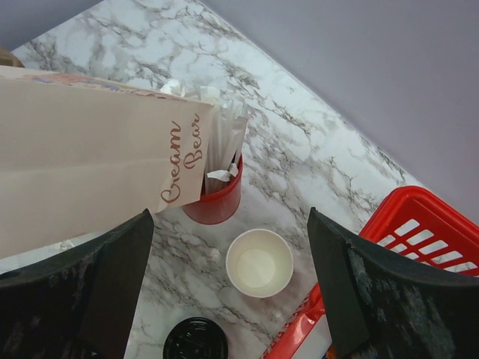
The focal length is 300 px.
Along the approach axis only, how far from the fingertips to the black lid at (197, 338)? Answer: Looks like 0.015 meters.
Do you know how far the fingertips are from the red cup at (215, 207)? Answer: Something like 0.273 meters.
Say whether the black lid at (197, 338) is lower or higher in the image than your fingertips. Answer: In the image, the black lid at (197, 338) appears lower than the fingertips.
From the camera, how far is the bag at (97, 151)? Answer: Around 0.195 meters.
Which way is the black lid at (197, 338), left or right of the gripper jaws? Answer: Left, no doubt.
